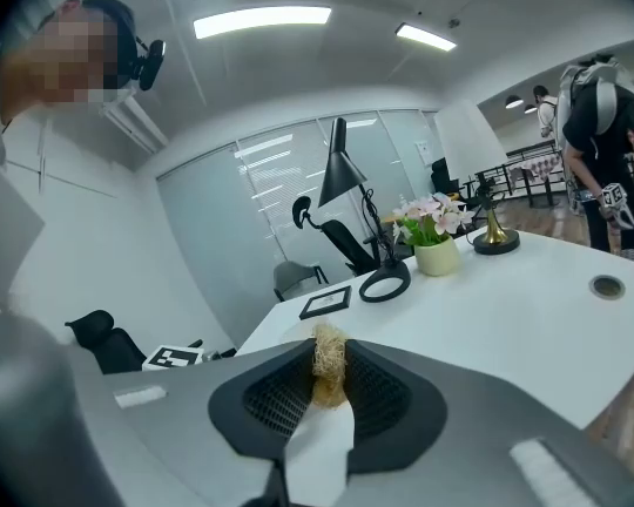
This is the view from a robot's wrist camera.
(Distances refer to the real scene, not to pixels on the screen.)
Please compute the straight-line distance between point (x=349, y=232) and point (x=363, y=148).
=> 1.90 m
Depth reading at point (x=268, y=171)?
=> 1.95 m
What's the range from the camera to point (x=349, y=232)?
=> 0.90 m
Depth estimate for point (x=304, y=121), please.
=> 1.98 m
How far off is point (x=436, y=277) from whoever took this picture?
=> 0.37 m
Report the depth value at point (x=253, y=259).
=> 1.97 m
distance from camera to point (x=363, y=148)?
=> 2.17 m
